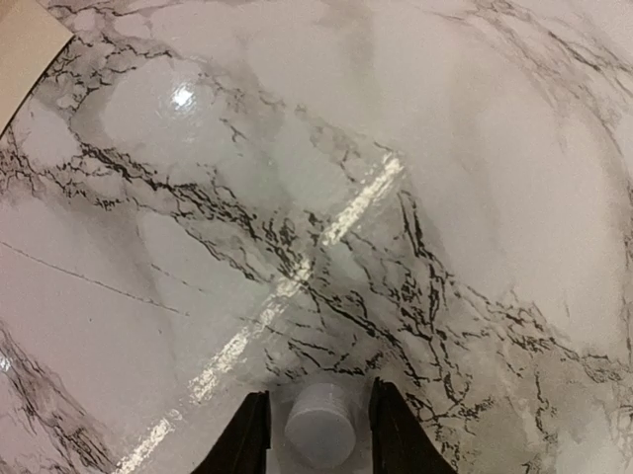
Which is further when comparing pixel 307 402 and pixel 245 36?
pixel 245 36

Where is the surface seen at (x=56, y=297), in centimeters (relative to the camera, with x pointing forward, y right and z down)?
(11.1, -10.2, 2.6)

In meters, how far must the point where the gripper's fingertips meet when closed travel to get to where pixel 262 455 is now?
0.02

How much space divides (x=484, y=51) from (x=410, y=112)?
0.146 feet

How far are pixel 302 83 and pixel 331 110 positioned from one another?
1.5 cm

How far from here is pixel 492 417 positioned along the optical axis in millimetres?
93

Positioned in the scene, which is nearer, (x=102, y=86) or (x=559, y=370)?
(x=559, y=370)

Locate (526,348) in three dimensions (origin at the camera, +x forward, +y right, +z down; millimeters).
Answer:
(95, 74, 38)

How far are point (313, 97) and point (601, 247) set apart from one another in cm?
12.1

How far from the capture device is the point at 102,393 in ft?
0.34

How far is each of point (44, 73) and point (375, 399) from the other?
20.8 centimetres

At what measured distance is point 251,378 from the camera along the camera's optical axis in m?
0.10

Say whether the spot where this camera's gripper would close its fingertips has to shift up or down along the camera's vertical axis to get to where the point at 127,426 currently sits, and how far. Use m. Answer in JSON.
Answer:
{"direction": "down", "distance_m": 0.021}

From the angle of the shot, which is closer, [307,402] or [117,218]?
[307,402]

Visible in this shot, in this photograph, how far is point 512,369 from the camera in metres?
0.10

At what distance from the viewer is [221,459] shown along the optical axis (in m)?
0.06

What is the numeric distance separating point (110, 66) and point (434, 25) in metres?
0.14

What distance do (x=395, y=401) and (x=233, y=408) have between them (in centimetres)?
5.3

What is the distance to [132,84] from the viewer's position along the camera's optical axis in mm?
117

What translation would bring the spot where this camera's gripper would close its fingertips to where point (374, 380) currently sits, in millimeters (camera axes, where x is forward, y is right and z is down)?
(5, 19, -6)

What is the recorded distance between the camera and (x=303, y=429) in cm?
8.3

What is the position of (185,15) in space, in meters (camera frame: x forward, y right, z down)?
(0.119, -0.053, -0.094)

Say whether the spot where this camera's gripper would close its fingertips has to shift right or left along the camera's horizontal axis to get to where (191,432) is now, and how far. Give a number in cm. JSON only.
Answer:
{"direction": "left", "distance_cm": 4.2}

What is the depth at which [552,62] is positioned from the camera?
0.10 metres

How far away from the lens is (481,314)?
9.8 centimetres
